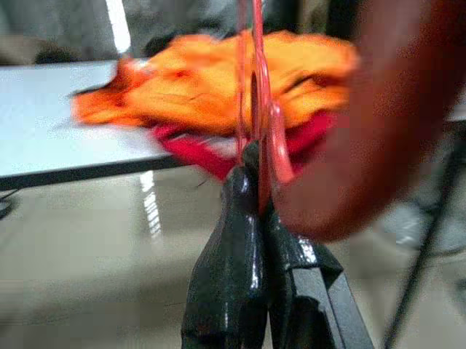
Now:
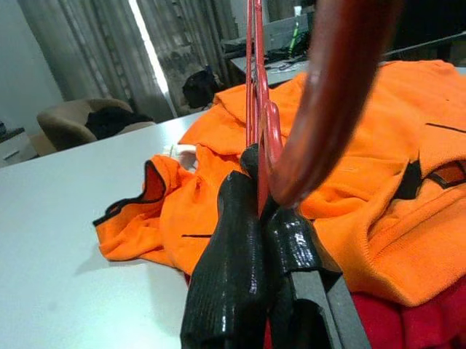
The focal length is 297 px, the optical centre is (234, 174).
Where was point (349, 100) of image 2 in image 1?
on the gripper
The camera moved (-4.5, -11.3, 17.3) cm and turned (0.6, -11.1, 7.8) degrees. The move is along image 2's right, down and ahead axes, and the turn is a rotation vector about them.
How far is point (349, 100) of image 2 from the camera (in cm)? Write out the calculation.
Match in image 1: it moves with the camera, so can't triangulate
Depth by eye ≈ 5.8 cm
